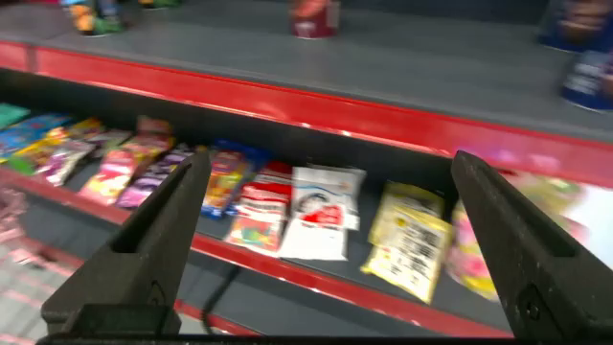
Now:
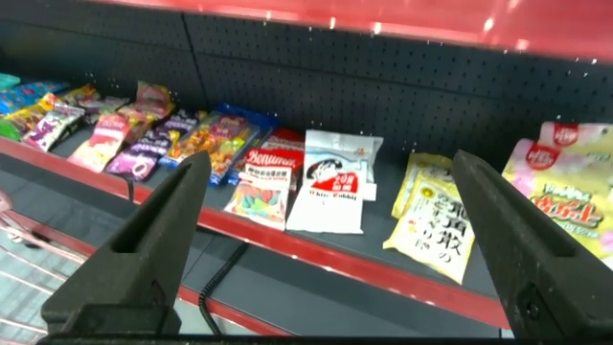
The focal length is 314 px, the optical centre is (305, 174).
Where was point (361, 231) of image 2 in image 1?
[345, 258]
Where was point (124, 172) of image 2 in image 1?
[133, 205]
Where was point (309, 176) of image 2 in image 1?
[299, 210]
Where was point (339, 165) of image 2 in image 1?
[325, 199]
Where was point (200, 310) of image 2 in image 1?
[202, 324]
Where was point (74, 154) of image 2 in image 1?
[84, 189]
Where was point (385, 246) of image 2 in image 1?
[364, 271]
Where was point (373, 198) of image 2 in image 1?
[356, 229]
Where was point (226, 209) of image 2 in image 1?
[225, 239]
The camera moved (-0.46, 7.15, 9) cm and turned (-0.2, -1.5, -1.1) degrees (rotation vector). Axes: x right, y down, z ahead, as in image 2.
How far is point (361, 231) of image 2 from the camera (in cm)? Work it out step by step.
Same point in image 1: (345, 258)
Lens distortion: small
With the camera's turn undone = (345, 258) rotated by (0.2, 1.5, 1.1) degrees = (352, 258)
Parallax in y = 258 - 231 = 27 px
Pixels from centre = 258 - 174 = 84 px
Depth = (focal length * move down - pixels from centre * move ahead) / parallax = (314 * 7.15 - 84 * 9) / 27 = (2245.1 - 756) / 27 = 1489.1 / 27 = 55.2 cm
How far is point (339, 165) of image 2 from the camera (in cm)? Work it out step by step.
Same point in image 1: (325, 199)
Lens distortion: small
With the camera's turn undone = (325, 199) rotated by (0.2, 1.5, 1.1) degrees = (333, 198)
Parallax in y = 198 - 165 = 33 px
Pixels from centre = 198 - 174 = 24 px
Depth = (focal length * move down - pixels from centre * move ahead) / parallax = (314 * 7.15 - 24 * 9) / 33 = (2245.1 - 216) / 33 = 2029.1 / 33 = 61.5 cm
